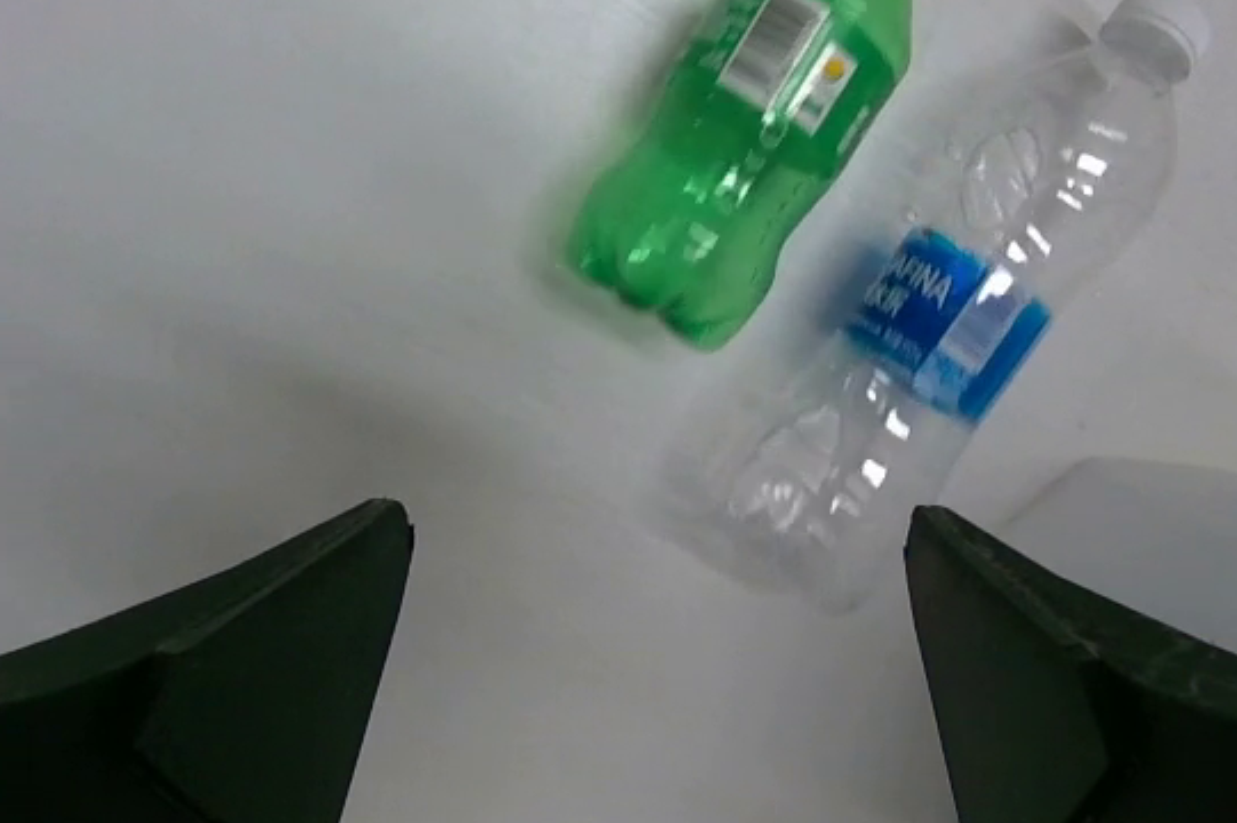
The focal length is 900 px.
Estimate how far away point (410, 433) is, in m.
0.301
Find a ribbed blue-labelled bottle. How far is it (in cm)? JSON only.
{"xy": [931, 323], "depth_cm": 27.5}
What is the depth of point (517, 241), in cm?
29.2
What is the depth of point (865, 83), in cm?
24.6
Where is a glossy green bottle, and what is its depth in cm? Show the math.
Position in the image: (748, 120)
Opposite edges: (698, 25), (866, 132)
Apparent span = sqrt((866 - 698)**2 + (132 - 25)**2) = 199 px
Real span ~ 5.6 cm
Distance = focal length * real span / apparent span = 900 * 5.6 / 199 = 25.3 cm
